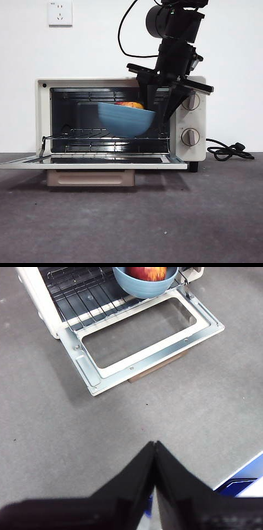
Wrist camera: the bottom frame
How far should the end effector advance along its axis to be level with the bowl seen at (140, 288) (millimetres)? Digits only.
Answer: 383
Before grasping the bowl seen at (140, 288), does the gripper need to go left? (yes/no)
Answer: Yes
